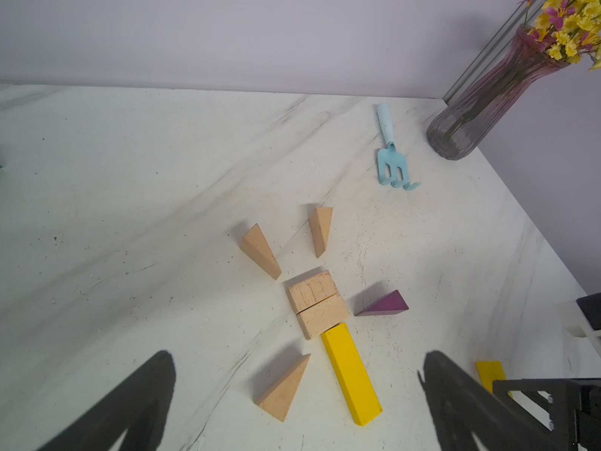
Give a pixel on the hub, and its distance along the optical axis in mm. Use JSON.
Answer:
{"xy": [318, 308], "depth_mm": 301}

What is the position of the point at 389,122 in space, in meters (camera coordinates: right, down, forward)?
(0.182, -0.197, 0.513)

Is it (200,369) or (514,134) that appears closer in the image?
(200,369)

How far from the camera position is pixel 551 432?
25.7cm

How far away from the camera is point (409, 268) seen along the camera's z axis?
38.6 centimetres

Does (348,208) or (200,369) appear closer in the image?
(200,369)

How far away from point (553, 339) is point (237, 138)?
597 millimetres

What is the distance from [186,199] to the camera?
0.325 metres

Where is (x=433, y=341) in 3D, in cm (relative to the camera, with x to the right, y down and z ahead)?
(17.9, 14.7, 34.3)

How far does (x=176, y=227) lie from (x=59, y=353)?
0.145 m

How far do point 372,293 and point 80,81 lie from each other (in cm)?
51.2

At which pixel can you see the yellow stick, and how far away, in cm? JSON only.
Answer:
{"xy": [351, 374], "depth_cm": 28.2}

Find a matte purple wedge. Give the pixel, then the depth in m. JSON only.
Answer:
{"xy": [382, 304], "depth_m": 0.317}

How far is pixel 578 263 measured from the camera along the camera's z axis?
20.55 inches

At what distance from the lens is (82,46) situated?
1.131 feet

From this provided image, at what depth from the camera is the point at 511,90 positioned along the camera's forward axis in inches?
17.09

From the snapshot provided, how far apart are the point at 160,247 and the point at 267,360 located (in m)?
0.168

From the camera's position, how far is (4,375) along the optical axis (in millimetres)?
209

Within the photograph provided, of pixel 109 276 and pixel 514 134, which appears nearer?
pixel 109 276

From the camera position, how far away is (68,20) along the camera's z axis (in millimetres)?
319
